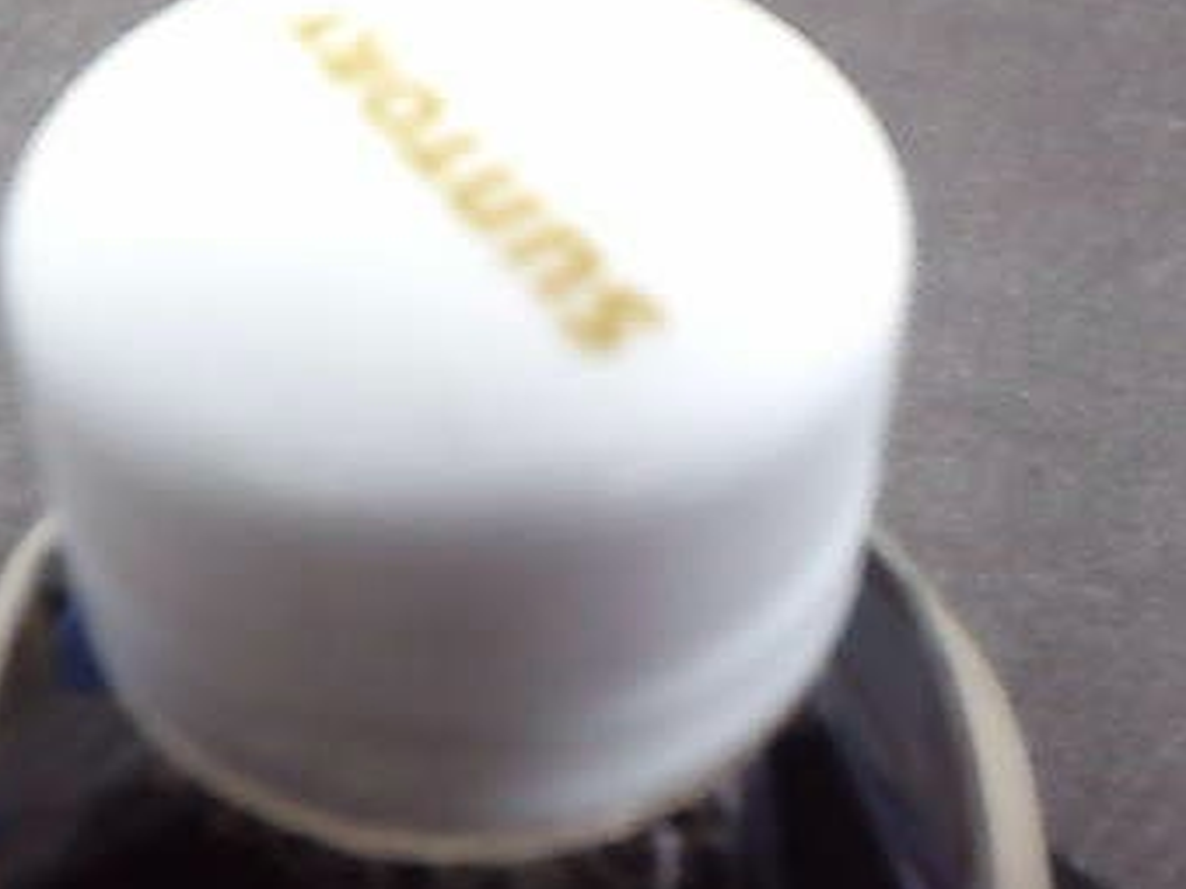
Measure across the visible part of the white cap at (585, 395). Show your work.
Real size ≈ 3.6 cm
Edges: (26, 395), (890, 395)
Size in pixels = 890 − 26 = 864 px
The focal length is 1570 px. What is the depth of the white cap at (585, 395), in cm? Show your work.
Distance from the camera = focal length × real size ÷ size in pixels = 1570 × 3.6 ÷ 864 = 6.5 cm
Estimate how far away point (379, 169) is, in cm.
6.7
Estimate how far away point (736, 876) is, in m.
0.068
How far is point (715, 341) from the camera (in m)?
0.063
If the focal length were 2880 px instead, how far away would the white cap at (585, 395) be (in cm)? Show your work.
Distance from the camera = focal length × real size ÷ size in pixels = 2880 × 3.6 ÷ 864 = 12.0 cm
